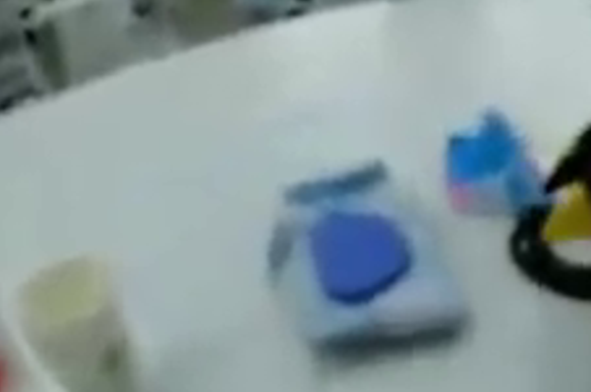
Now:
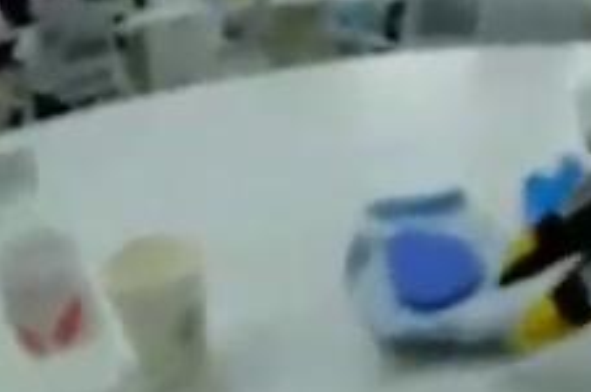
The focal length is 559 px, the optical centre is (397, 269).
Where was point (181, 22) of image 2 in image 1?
[90, 7]
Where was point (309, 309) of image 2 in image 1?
[237, 313]
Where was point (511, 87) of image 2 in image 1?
[427, 40]
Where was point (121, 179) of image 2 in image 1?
[36, 190]
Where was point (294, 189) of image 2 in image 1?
[210, 179]
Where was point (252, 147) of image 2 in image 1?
[165, 137]
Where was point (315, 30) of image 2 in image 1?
out of view
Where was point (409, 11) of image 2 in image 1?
out of view
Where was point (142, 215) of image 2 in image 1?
[60, 229]
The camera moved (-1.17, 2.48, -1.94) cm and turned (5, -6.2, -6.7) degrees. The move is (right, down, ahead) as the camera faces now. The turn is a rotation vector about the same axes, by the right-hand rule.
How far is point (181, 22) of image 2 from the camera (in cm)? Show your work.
Same point in image 1: (90, 7)
Lens distortion: too large to triangulate
Depth ≈ 278.3 cm
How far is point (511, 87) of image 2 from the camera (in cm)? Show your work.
Same point in image 1: (427, 40)
Lens distortion: too large to triangulate
Depth ≈ 104.1 cm
